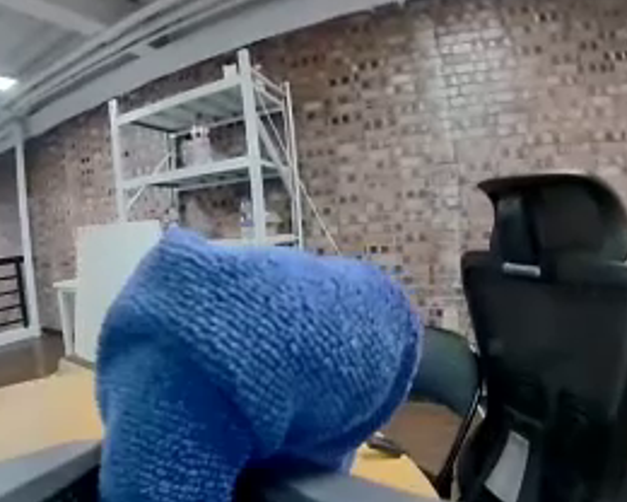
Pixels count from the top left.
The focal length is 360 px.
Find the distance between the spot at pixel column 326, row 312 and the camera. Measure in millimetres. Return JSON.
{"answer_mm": 79}
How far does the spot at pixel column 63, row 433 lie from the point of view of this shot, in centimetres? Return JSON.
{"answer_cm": 51.0}
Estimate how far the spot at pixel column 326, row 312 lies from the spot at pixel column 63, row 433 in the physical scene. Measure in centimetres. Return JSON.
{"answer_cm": 69.4}
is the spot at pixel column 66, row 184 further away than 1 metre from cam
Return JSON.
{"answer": true}
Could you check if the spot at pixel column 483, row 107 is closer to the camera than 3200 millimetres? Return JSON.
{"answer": true}
